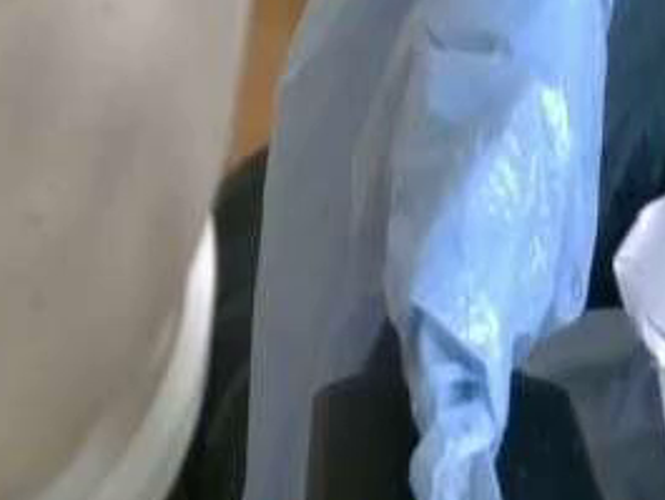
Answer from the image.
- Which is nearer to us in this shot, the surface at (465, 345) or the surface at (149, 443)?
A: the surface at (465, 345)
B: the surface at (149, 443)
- A
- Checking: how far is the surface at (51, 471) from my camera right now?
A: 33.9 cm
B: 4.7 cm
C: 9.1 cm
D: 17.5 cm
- A
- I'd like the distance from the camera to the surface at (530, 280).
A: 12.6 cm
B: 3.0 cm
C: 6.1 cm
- A
